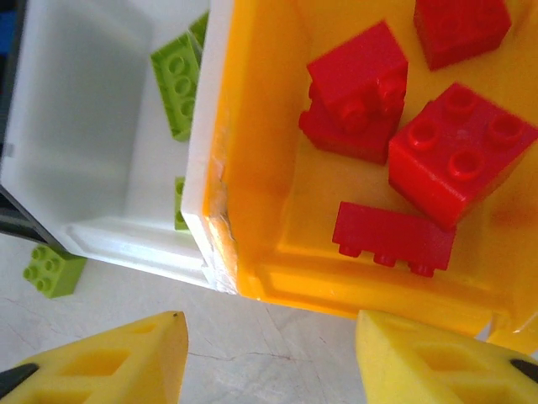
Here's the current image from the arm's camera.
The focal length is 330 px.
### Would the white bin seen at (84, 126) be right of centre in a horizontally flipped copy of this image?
yes

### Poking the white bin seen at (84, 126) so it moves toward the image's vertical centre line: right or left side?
left

